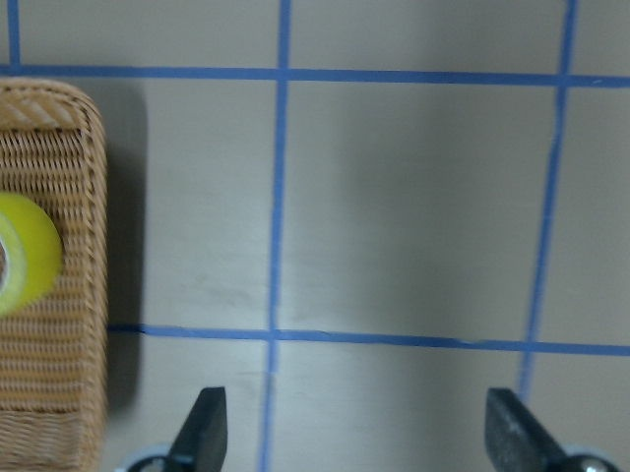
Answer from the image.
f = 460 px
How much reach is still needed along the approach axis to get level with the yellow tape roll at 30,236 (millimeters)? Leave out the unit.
232

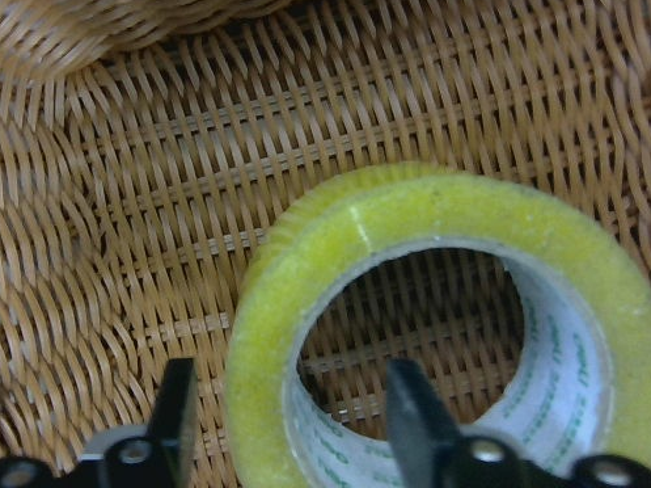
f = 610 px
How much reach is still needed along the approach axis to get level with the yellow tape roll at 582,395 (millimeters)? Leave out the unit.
20

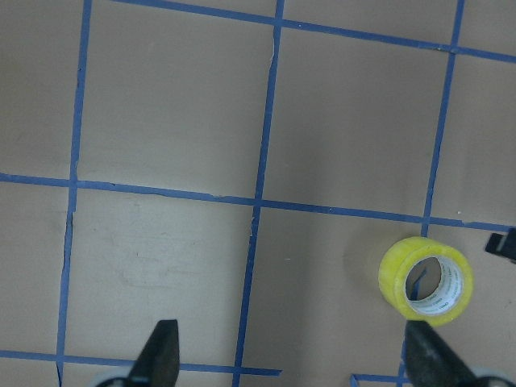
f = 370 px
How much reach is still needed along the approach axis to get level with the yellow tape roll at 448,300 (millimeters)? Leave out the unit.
335

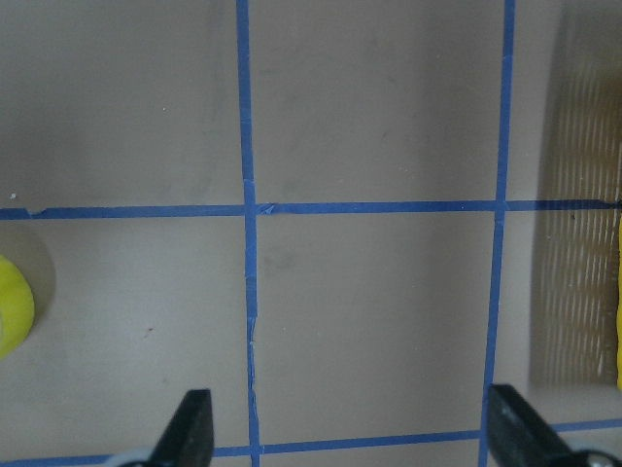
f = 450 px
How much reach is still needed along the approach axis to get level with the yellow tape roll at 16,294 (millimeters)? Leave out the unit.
215

